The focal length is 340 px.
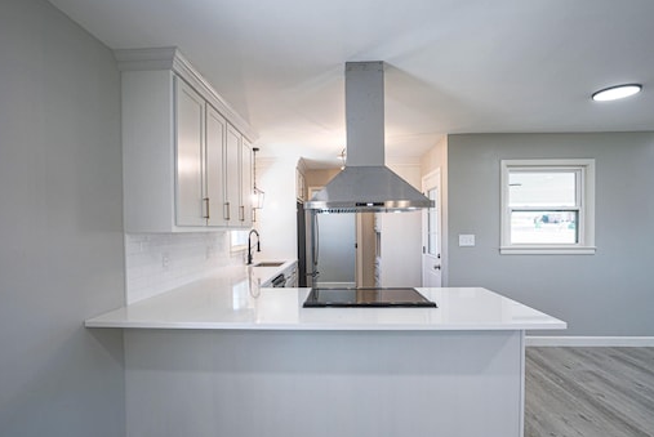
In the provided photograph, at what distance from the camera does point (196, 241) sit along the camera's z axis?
9.53 ft

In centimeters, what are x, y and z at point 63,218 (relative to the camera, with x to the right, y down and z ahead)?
(-121, 0, 150)

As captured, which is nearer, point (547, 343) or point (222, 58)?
point (222, 58)

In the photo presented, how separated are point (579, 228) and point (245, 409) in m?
4.03

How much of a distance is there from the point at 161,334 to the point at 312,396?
3.06 ft

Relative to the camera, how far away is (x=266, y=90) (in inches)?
99.0

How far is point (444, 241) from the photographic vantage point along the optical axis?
13.1 ft

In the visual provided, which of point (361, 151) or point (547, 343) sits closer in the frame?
point (361, 151)

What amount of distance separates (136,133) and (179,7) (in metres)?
0.74

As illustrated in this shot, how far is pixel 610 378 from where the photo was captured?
304 cm

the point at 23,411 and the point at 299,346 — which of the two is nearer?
the point at 23,411

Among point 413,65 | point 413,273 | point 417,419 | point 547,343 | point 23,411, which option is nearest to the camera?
point 23,411

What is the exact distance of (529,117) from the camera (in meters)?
3.36

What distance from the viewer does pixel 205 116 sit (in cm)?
235

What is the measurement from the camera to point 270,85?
2.43 m

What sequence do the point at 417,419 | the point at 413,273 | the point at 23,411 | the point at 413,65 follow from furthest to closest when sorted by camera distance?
the point at 413,273 → the point at 413,65 → the point at 417,419 → the point at 23,411

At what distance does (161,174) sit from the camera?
1.91 m

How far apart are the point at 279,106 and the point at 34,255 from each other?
2.00 metres

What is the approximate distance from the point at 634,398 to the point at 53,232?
4.08m

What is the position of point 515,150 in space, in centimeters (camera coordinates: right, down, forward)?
(211, -76, 390)

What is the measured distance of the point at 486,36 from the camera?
1.89 m

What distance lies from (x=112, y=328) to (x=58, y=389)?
35cm

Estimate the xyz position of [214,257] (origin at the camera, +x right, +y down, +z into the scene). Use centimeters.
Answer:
(-112, 39, 331)
